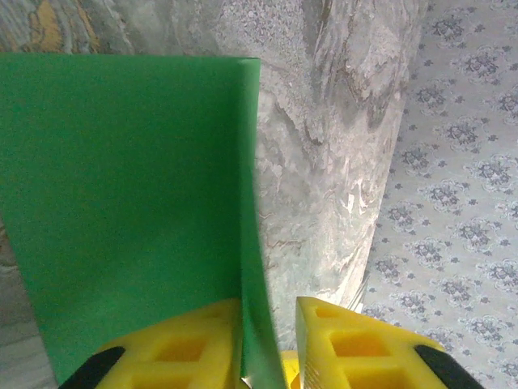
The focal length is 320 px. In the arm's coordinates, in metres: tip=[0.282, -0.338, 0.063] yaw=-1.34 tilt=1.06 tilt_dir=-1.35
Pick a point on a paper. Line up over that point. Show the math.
Paper: at (121, 178)
Where the gripper would land: (164, 269)
Gap right in the image: about -0.009 m
Gap up in the image: about 0.038 m
Image right, in the arm's axes = (cos(yaw), sin(yaw)) = (cos(-1.34), sin(-1.34)) = (0.229, -0.973)
Image up, in the arm's axes = (-sin(yaw), cos(yaw)) = (0.973, 0.229)
Move = gap right * image right + gap up * image up = -0.009 * (0.229, -0.973) + 0.038 * (0.973, 0.229) = (0.035, 0.017) m
Target = tip + move = (0.282, -0.338) + (0.035, 0.017) = (0.317, -0.321) m
Length of the move = sqrt(0.035^2 + 0.017^2) = 0.039 m
Lined up to begin with (within 0.02 m)? 0.039 >= 0.02, so no
